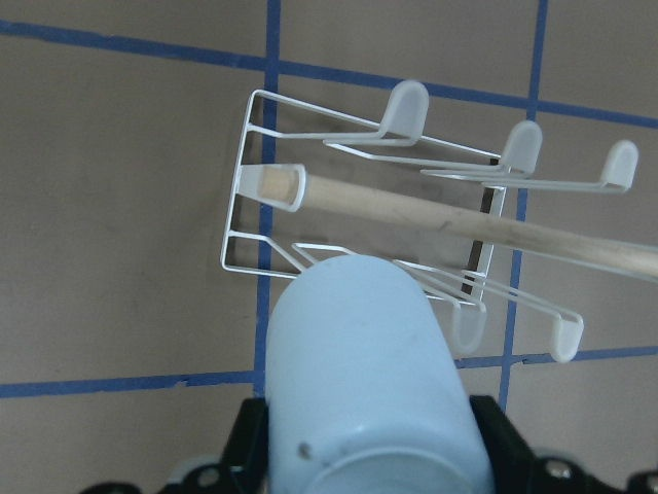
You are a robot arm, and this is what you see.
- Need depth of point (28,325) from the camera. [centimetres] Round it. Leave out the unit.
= 32
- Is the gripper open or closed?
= Closed around an object
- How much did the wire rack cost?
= Can't tell from the photo
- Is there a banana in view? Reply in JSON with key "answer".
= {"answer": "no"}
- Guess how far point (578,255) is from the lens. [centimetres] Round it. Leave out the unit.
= 24
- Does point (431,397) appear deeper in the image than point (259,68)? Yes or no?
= No
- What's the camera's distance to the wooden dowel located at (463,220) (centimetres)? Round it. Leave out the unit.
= 22
